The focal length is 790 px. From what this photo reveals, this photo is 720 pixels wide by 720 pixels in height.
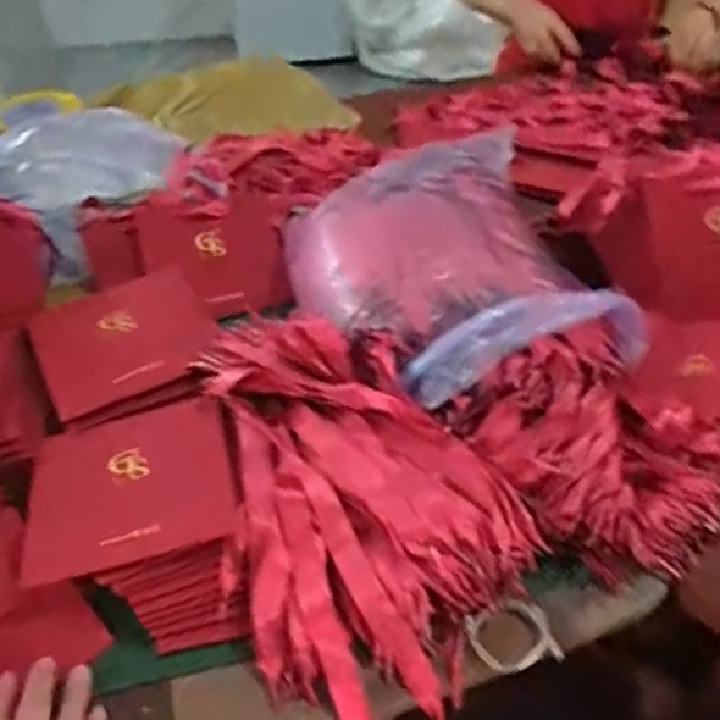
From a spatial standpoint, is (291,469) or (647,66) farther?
(647,66)

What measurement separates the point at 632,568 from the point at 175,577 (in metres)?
0.308

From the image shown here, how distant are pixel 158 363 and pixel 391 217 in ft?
0.820

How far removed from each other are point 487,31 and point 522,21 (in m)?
0.892

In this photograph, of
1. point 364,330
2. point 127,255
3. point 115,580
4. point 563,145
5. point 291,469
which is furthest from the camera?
point 563,145

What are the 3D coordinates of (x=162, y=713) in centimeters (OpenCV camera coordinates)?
(-12.2, 21.8, 49.0)

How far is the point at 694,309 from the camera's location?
743mm

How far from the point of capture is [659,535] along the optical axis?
21.50 inches

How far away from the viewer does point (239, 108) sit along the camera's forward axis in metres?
1.084

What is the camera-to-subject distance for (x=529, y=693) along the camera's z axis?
996 millimetres

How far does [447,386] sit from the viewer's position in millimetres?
587

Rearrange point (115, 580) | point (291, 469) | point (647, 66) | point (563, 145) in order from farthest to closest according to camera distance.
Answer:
point (647, 66) > point (563, 145) > point (291, 469) > point (115, 580)

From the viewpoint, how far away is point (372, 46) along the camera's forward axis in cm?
205.9

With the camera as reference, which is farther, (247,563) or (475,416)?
(475,416)

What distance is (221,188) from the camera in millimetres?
833

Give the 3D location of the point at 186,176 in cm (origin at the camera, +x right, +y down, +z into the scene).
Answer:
(-18.0, -19.0, 82.0)

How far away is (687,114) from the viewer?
40.76 inches

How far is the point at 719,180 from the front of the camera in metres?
0.725

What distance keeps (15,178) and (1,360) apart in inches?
12.01

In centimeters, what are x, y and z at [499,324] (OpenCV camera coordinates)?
(10.7, -2.8, 60.3)

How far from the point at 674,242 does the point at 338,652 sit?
474 mm

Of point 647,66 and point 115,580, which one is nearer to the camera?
point 115,580

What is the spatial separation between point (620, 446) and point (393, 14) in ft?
5.662
